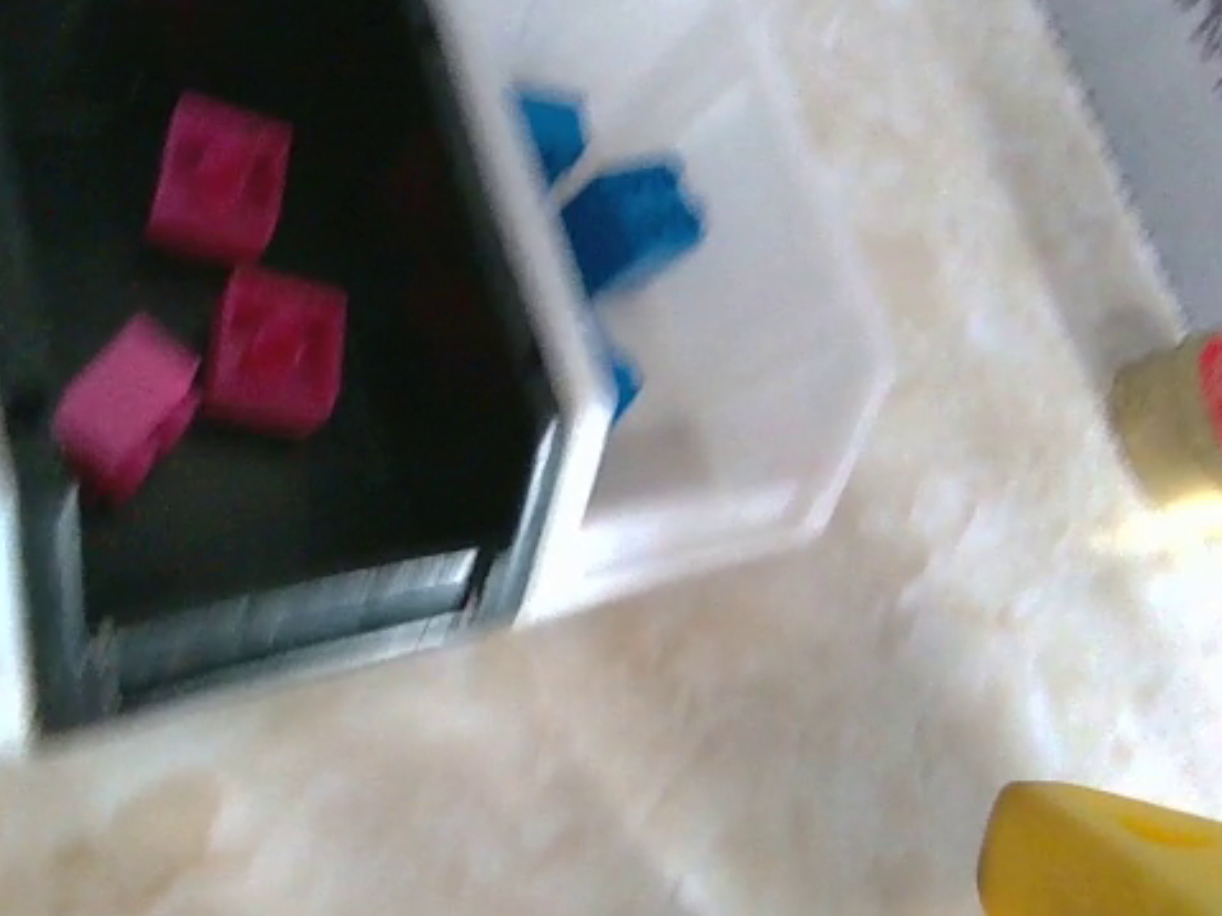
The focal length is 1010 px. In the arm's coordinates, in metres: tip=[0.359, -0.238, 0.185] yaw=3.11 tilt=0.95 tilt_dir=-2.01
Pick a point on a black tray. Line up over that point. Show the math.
Black tray: pixel (57, 72)
Spot straight below the gripper: (118, 851)
Gap right in the image: about -0.046 m
Gap up in the image: about 0.190 m
Image right, in the arm's axes = (cos(yaw), sin(yaw)) = (cos(3.11), sin(3.11)) = (-1.000, 0.032)
Image up, in the arm's axes = (-sin(yaw), cos(yaw)) = (-0.032, -1.000)
Move = gap right * image right + gap up * image up = -0.046 * (-1.000, 0.032) + 0.190 * (-0.032, -1.000) = (0.040, -0.191) m
Goal = tip + move = (0.359, -0.238) + (0.040, -0.191) = (0.399, -0.429) m
Distance to move = sqrt(0.040^2 + (-0.191)^2) = 0.195 m
Lined up already (within 0.02 m)? 0.195 >= 0.02, so no
